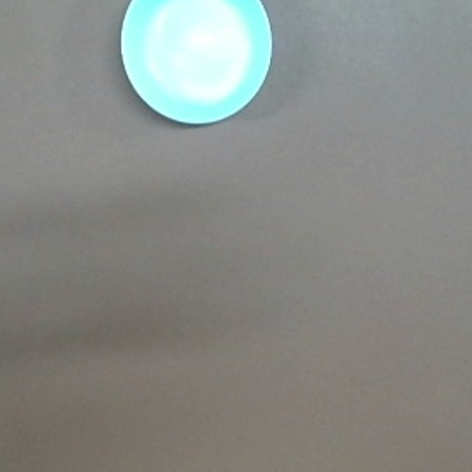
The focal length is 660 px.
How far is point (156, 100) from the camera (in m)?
0.54
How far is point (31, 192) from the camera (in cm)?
59.5
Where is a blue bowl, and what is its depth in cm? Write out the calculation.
Location: (197, 41)
Edges: (120, 43), (272, 43)
Size in the image = 272 − 120 = 152 px
Real size ≈ 12.2 cm
Depth = focal length × real size ÷ size in the image = 660 × 12.2 ÷ 152 = 53.0 cm
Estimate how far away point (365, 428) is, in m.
0.68
